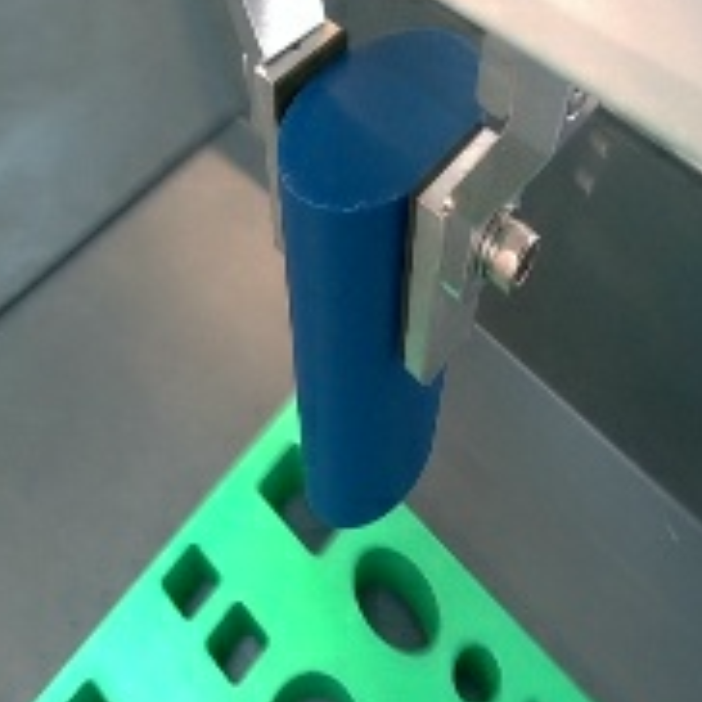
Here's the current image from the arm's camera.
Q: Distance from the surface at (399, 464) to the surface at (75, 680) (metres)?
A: approx. 0.241 meters
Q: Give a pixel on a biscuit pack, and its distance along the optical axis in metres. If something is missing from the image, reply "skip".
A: skip
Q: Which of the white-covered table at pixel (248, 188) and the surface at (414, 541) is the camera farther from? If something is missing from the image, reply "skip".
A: skip
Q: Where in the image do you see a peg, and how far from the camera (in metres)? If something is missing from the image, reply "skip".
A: (356, 337), 0.129 meters
